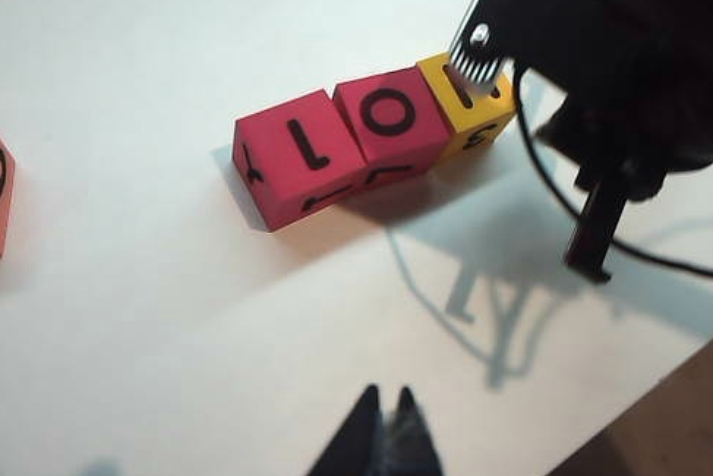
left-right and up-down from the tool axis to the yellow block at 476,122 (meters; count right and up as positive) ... (0.020, -0.084)
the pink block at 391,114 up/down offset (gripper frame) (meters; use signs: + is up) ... -0.074
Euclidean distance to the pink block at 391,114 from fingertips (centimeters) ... 25.9
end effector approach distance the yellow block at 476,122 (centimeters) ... 25.8
